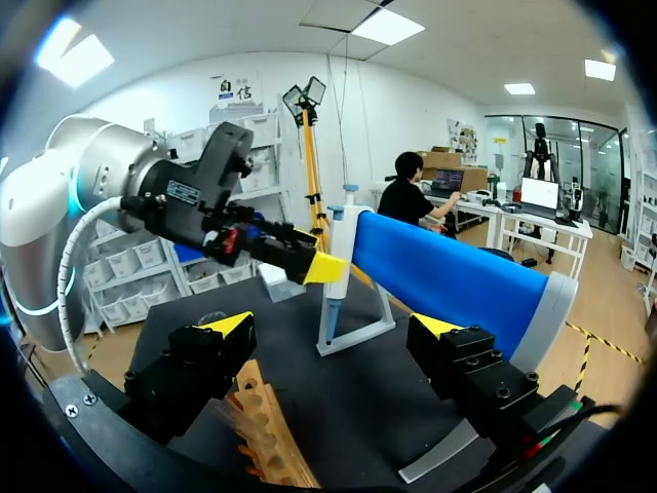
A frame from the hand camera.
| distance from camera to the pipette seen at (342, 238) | 0.26 metres |
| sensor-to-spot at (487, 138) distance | 4.08 metres |
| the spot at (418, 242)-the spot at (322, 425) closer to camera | The spot at (418, 242) |
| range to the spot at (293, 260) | 0.15 metres |
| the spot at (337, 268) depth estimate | 0.17 metres |
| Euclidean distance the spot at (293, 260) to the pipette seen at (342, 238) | 0.11 metres |
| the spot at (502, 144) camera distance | 3.77 metres |
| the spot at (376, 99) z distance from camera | 2.53 metres |
